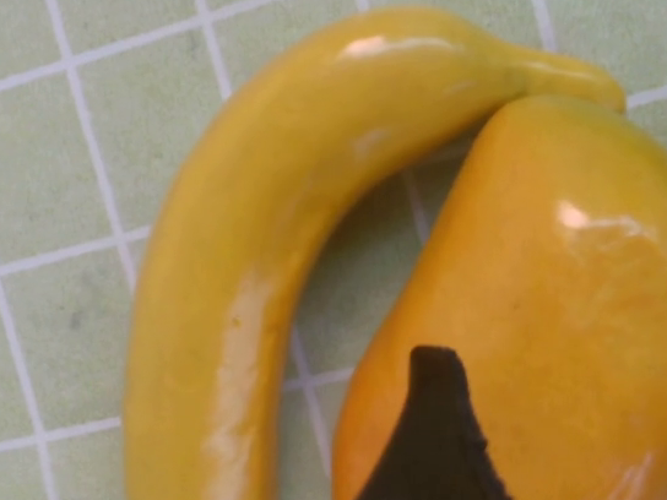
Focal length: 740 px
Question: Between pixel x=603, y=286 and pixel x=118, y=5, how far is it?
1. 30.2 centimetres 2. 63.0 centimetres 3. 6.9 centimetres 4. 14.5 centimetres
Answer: 4

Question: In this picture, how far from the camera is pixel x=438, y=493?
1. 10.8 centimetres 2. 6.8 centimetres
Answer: 2

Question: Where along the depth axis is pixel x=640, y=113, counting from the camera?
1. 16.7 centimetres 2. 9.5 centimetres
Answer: 1

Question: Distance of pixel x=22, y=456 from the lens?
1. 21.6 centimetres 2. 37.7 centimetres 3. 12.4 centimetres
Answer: 1

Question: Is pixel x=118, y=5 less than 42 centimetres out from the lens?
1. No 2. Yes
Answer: 2

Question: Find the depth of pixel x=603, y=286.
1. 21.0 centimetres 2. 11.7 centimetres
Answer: 2

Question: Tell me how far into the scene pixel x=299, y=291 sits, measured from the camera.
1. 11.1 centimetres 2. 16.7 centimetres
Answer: 2

